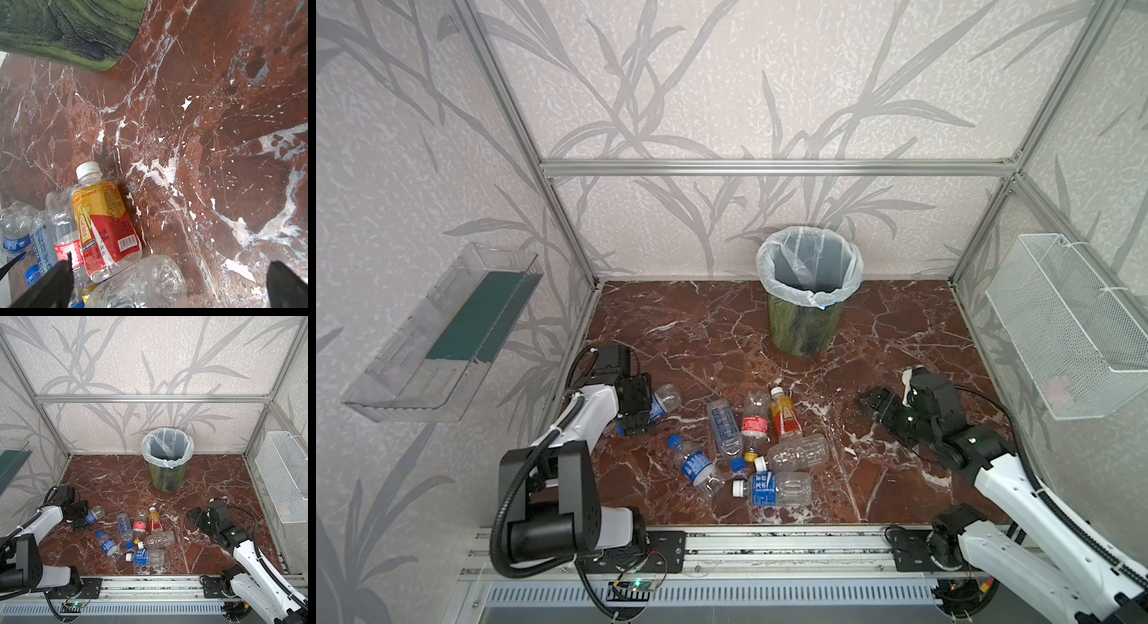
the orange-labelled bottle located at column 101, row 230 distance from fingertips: 17cm
